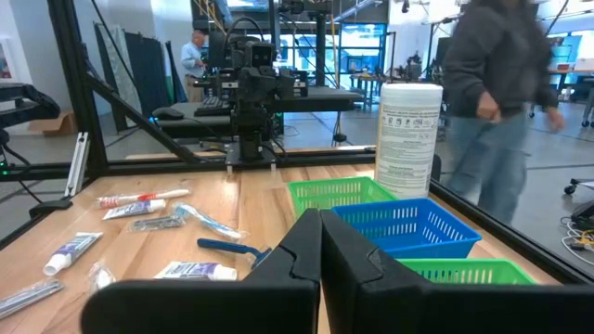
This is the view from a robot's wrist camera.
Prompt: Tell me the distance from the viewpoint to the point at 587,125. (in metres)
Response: 4.554 metres

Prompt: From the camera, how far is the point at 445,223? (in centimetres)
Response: 40.1 centimetres

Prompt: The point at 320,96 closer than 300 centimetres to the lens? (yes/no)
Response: Yes

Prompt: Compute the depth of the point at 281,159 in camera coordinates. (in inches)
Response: 30.2 inches

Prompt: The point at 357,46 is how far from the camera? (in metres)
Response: 4.709 metres

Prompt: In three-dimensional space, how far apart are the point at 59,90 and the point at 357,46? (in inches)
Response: 168.5 inches

